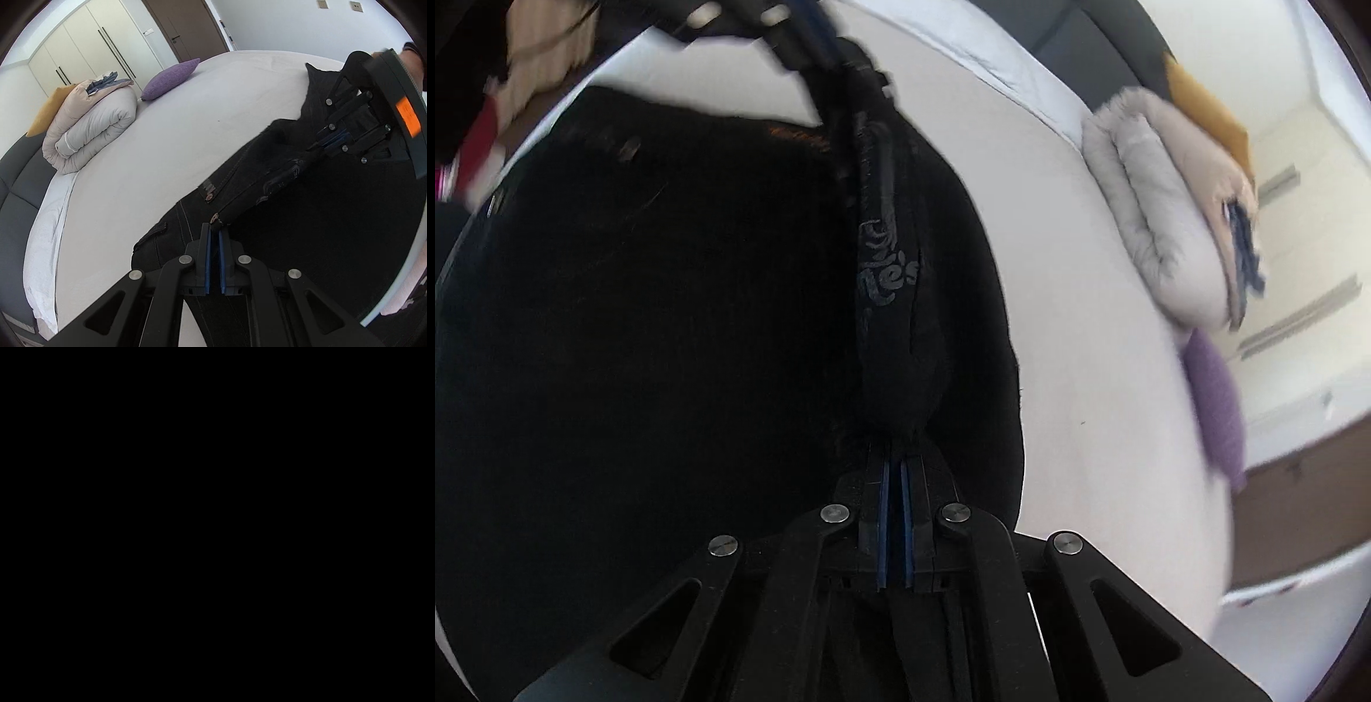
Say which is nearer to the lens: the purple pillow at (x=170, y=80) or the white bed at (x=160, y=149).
white bed
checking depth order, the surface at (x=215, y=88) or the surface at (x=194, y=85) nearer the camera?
surface at (x=215, y=88)
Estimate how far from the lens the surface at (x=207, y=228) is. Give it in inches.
4.2
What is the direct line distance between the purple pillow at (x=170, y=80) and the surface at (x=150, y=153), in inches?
24.4
